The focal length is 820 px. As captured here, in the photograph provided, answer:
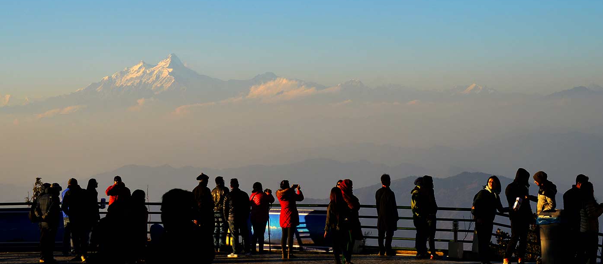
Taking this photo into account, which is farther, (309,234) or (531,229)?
(531,229)

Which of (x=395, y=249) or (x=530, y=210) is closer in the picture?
(x=530, y=210)

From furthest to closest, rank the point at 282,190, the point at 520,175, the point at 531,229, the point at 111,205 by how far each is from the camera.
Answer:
1. the point at 531,229
2. the point at 282,190
3. the point at 520,175
4. the point at 111,205

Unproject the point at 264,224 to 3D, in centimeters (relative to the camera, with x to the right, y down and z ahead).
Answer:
(-91, 226, 1999)

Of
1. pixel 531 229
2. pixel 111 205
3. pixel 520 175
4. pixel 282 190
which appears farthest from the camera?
pixel 531 229

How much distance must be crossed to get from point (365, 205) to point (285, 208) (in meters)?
3.34

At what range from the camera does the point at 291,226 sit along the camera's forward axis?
1847 cm

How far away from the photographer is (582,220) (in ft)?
46.6

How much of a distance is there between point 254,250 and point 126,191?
7.34m

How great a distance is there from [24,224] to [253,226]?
6.50 meters

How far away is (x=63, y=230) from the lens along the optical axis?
21496mm

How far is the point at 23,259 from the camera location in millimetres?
19195

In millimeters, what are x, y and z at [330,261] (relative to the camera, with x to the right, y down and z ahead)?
(639, 2900, 18401)

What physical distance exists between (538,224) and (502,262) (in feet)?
9.43

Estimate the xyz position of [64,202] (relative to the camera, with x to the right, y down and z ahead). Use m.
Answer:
(-5.25, 1.57, 18.15)

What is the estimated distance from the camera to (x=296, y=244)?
21297mm

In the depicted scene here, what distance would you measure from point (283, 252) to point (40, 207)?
5448 mm

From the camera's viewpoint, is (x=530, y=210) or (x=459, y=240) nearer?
(x=530, y=210)

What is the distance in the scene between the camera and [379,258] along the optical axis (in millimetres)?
19104

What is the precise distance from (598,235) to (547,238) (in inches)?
43.2

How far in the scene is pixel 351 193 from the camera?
16750 mm

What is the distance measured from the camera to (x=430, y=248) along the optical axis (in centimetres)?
1934

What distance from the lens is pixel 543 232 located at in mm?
15539
